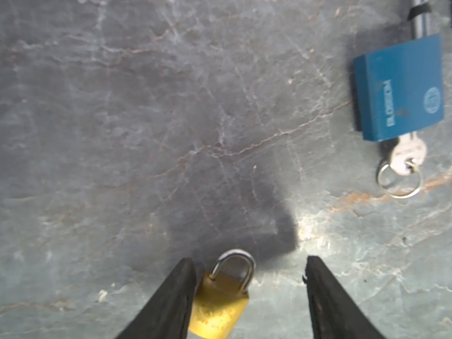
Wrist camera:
Taking the gripper as zero, is the blue padlock seen at 399,88's sideways error toward the camera's left or right? right
Is the blue padlock seen at 399,88 lost if only the left half of the frame is kept? yes
If you scatter-plot the objects' pixel coordinates on matplotlib's default y-up axes without inverting them, which of the small brass padlock seen at 219,303 or the blue padlock seen at 399,88 is plotted higher? the small brass padlock
